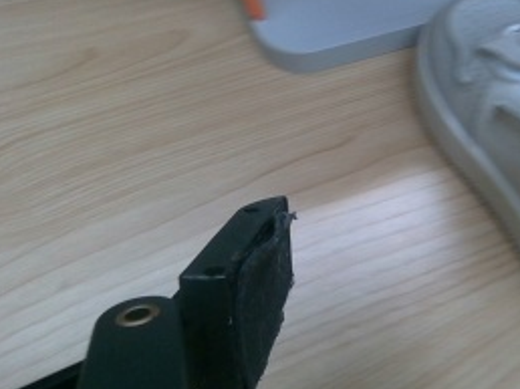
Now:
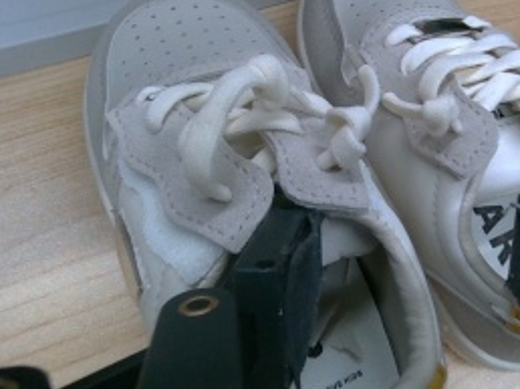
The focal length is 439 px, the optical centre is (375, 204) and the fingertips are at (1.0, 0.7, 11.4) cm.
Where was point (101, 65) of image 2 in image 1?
[444, 34]
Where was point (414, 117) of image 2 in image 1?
out of view
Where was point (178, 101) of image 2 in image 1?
out of view
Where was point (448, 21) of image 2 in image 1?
out of view
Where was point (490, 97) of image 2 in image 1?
out of view
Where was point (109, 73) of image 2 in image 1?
[458, 34]
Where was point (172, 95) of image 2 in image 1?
out of view
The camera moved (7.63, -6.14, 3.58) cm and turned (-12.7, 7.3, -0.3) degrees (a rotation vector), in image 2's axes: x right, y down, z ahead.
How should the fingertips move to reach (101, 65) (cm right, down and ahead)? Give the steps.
Same point in image 1: (444, 34)
Lens distortion: small
With the camera's turn undone = (444, 34) rotated by (12.7, -7.3, 0.3) degrees = (393, -87)
Parallax in x = 393 - 101 = 292 px
Pixels from centre = 393 - 375 = 18 px
Depth = (focal length * move right - pixels from centre * move ahead) / parallax = (439 * 7.63 - 18 * 3.58) / 292 = (3349.57 - 64.44) / 292 = 3285.13 / 292 = 11.3 cm
Right of the camera = (x - centre x) * depth / focal length = (101 - 375) * 11.3 / 439 = -7.1 cm
Down from the camera = (y - centre y) * depth / focal length = (65 - 204) * 11.3 / 439 = -3.6 cm
Offset = (right, down, depth) - fingertips = (-7.1, -3.6, 11.3) - (1.0, 0.7, 11.4) = (-8.1, -4.3, -0.1) cm
Between the fingers? no
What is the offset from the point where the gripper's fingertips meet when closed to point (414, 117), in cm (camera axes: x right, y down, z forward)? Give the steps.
Same point in image 1: out of view, so can't triangulate
Depth by eye: about 9.9 cm
Right of the camera = (x - centre x) * depth / focal length = (414 - 375) * 9.9 / 439 = 0.9 cm
Down from the camera = (y - centre y) * depth / focal length = (117 - 204) * 9.9 / 439 = -2.0 cm
Offset = (right, down, depth) - fingertips = (0.9, -2.0, 9.9) - (1.0, 0.7, 11.4) = (-0.1, -2.7, -1.5) cm
Between the fingers? no
